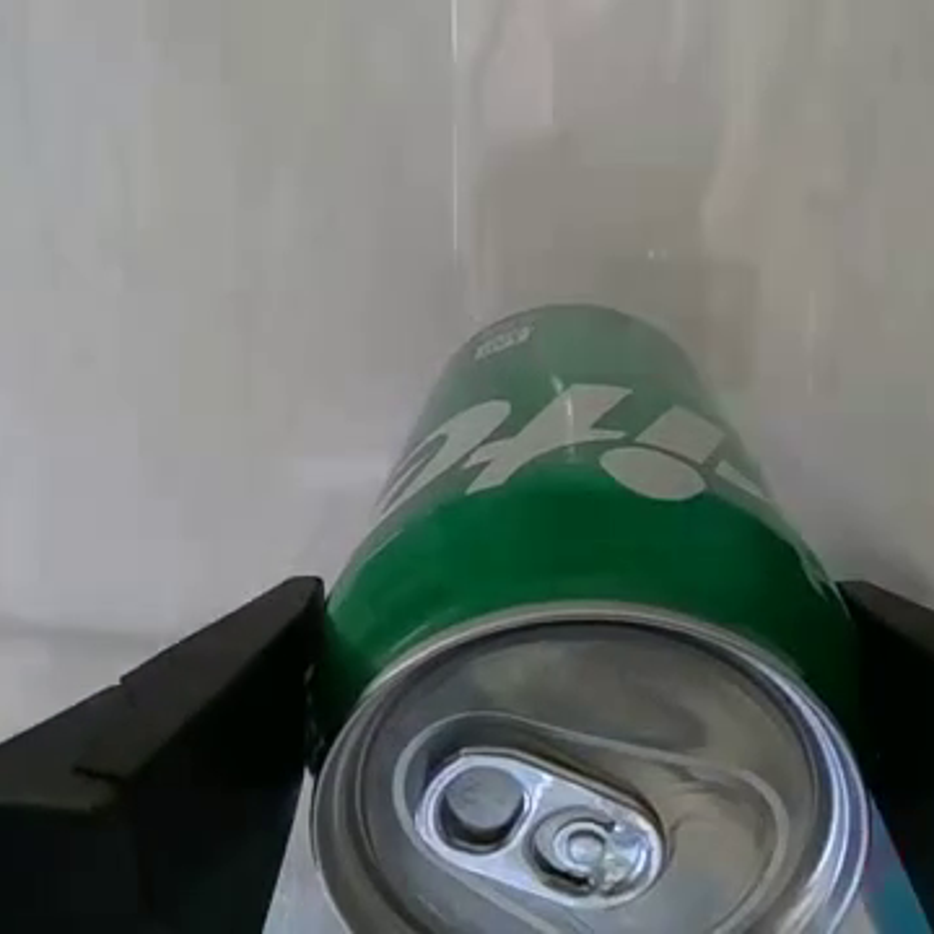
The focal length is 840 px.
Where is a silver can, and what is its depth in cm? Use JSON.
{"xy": [590, 774], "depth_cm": 8.1}
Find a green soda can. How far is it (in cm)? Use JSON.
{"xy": [590, 665], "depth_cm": 7.8}
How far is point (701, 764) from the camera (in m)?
0.081
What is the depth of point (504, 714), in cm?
8.0
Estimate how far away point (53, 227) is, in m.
0.188
